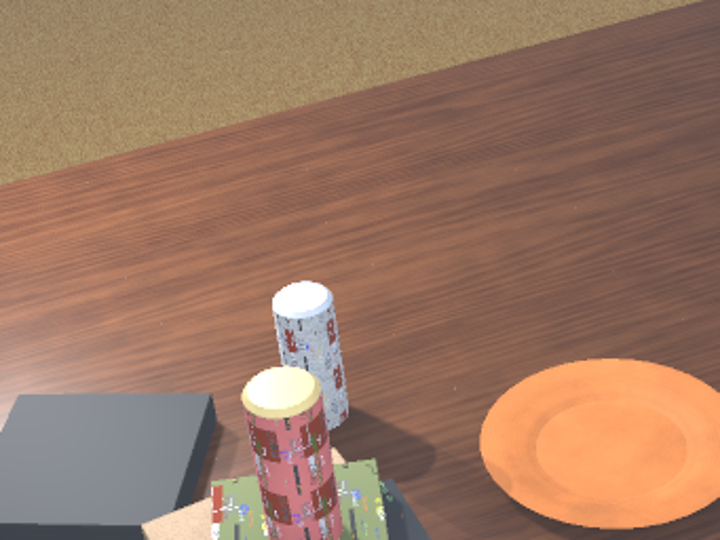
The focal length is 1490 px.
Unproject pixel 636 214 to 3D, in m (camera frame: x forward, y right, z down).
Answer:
(1.586, 0.290, -0.059)

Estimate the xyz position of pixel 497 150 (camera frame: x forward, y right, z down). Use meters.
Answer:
(1.730, 0.158, -0.137)

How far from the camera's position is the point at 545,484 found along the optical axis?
124.4 cm

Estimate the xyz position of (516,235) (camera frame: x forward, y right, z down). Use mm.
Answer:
(1578, 164, -36)

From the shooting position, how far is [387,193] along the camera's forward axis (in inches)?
66.10

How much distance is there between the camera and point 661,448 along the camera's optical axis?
127.2 centimetres

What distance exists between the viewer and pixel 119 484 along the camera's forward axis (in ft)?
4.141

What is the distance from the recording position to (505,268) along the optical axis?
152.8 centimetres

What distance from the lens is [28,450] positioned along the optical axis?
1.313 metres

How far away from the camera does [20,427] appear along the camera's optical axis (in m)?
1.342

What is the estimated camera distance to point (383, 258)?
1.569 meters

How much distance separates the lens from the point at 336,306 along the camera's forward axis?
1504 millimetres
